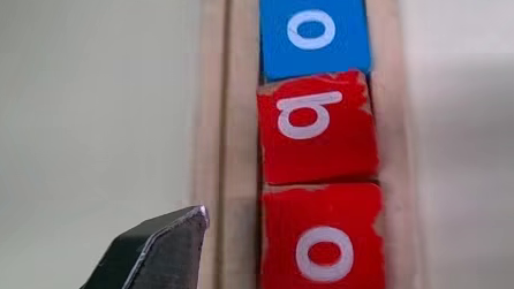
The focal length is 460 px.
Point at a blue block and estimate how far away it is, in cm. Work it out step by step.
Position in the image: (312, 23)
Edge pixels: (262, 34), (366, 26)
Apparent size = √((366 - 262)² + (34 - 26)²) = 104 px
Real size ≈ 3.1 cm
Distance from the camera = focal length · real size / apparent size = 460 · 3.1 / 104 = 13.7 cm
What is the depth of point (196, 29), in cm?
14.2
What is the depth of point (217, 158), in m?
0.127
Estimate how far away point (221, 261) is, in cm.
11.9
